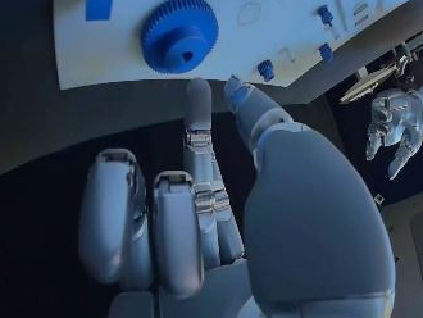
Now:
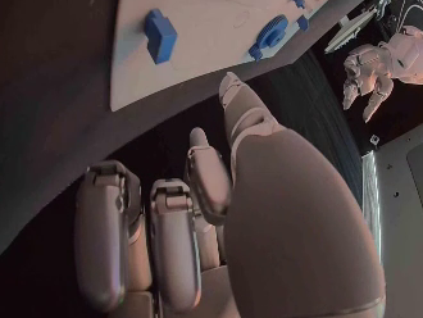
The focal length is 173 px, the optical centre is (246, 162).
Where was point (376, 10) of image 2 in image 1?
[396, 68]
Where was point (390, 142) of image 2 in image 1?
[394, 204]
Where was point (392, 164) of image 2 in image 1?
[395, 227]
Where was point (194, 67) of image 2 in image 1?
hidden
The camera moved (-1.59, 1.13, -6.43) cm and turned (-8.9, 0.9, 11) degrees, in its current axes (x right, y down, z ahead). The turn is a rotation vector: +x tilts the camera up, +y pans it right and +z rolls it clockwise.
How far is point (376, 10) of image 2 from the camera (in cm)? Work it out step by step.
Match in image 1: (396, 68)
Lens distortion: too large to triangulate
Depth by eye ≈ 101.2 cm
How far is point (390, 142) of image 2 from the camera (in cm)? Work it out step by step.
Match in image 1: (394, 204)
Lens distortion: too large to triangulate
Depth by eye ≈ 220.9 cm
